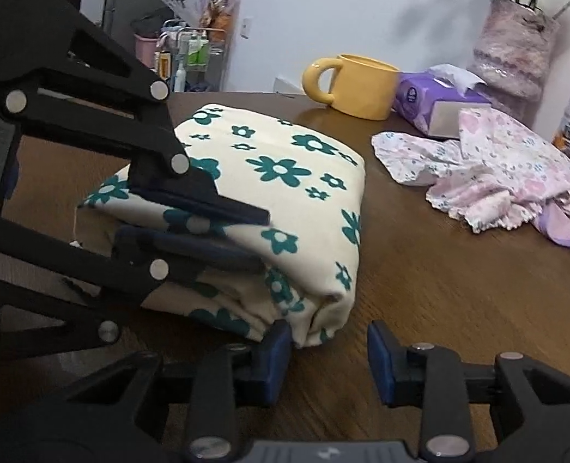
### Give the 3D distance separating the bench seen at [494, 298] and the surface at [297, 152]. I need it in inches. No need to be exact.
6 inches

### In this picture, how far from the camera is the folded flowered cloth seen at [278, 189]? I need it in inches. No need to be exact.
7 inches

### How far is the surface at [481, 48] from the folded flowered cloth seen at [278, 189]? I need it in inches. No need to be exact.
22 inches

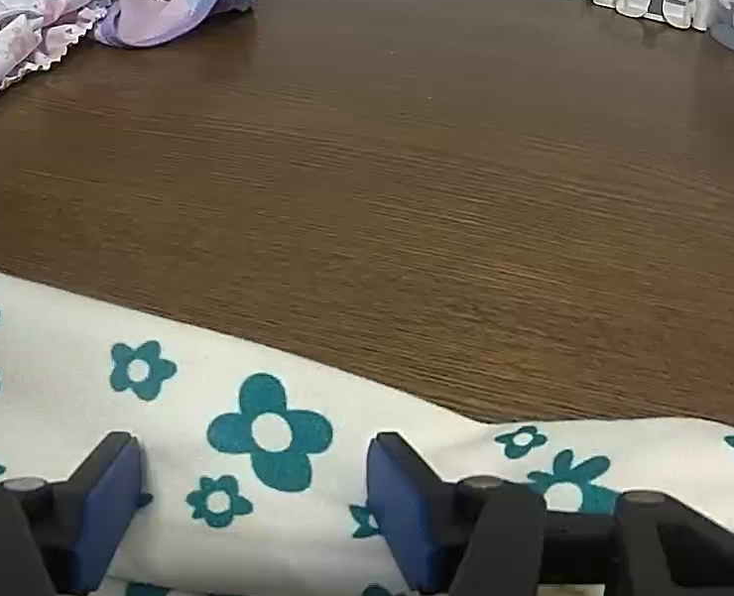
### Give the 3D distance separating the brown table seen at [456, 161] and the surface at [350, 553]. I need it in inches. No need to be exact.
9 inches

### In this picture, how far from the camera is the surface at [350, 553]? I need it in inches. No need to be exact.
5 inches

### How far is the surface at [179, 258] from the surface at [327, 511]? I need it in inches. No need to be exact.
5 inches

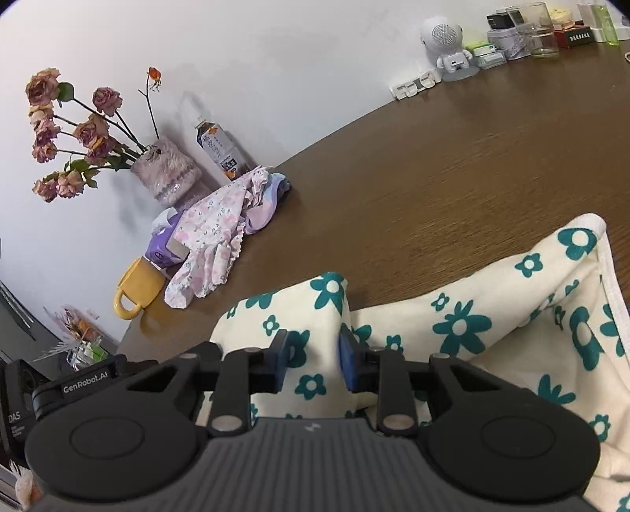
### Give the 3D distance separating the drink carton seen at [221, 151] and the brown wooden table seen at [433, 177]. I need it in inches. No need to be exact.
19 inches

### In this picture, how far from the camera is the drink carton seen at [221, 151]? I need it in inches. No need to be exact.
24 inches

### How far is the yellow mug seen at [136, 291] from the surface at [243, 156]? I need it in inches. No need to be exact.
15 inches

